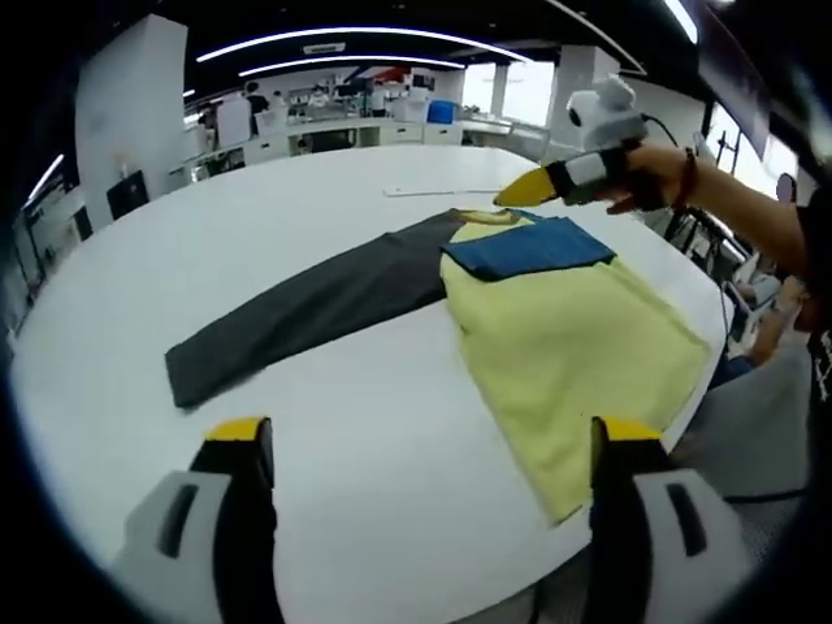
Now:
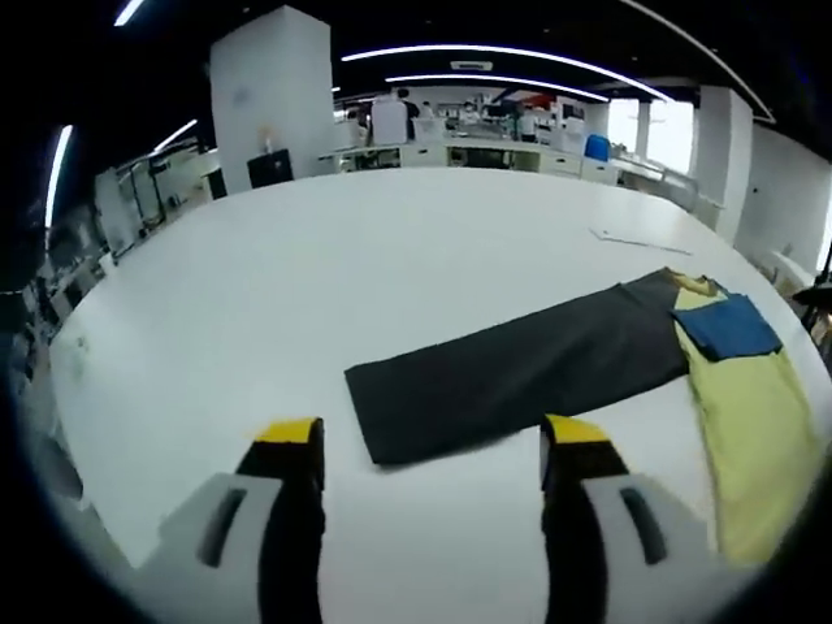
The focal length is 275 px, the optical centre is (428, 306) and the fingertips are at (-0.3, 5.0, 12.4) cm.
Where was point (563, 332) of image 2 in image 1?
[316, 284]
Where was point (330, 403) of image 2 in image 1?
[156, 380]
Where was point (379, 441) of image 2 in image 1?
[183, 392]
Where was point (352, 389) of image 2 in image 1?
[169, 365]
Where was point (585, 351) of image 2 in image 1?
[333, 296]
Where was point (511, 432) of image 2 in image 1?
[260, 367]
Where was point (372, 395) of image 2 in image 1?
[180, 365]
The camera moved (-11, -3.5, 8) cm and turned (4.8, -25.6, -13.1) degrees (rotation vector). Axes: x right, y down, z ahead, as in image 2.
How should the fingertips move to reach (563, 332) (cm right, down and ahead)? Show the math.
Match in image 1: (316, 284)
Lens distortion: too large to triangulate
Depth ≈ 23.0 cm
Right of the camera ≈ 12.4 cm
Down from the camera ≈ 2.4 cm
Offset = (right, down, depth) − fingertips = (12.4, 2.4, 23.0) − (-0.3, 5.0, 12.4) = (12.7, -2.6, 10.6) cm
Between the fingers? no
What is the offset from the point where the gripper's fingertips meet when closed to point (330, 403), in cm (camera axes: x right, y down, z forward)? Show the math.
Match in image 1: (156, 380)
Lens distortion: too large to triangulate
Depth ≈ 18.4 cm
Right of the camera ≈ -7.2 cm
Down from the camera ≈ 7.2 cm
Offset = (right, down, depth) − fingertips = (-7.2, 7.2, 18.4) − (-0.3, 5.0, 12.4) = (-6.9, 2.2, 6.0) cm
Between the fingers? no
